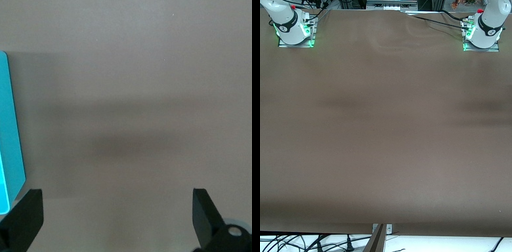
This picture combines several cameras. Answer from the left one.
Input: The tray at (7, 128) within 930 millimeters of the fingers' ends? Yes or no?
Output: Yes.
